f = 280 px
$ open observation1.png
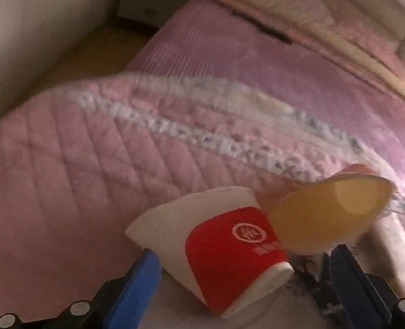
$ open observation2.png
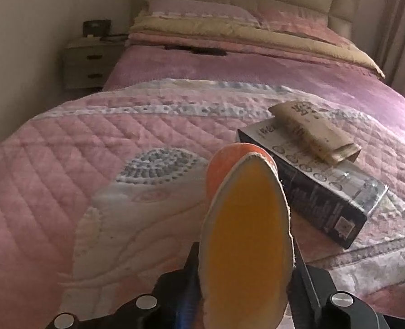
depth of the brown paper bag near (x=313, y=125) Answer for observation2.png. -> It's about 232 millimeters away.
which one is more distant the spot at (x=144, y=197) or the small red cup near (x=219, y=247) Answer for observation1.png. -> The spot at (x=144, y=197) is the farther one.
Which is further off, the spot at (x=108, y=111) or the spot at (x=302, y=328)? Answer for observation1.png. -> The spot at (x=108, y=111), by depth.
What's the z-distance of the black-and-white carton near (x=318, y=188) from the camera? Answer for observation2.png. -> Looks like 192 millimeters.
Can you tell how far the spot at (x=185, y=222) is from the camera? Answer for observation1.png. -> 164 millimeters.
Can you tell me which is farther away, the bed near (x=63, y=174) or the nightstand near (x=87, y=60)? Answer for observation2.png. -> Farther: the nightstand
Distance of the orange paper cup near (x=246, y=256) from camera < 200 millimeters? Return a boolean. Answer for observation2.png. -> True
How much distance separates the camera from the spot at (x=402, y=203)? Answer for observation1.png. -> Approximately 285 millimeters.
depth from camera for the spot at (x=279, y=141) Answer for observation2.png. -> 228 millimeters.
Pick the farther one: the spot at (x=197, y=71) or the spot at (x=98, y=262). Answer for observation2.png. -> The spot at (x=197, y=71), by depth.
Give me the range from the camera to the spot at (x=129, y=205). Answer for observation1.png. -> Estimated at 180 millimeters.
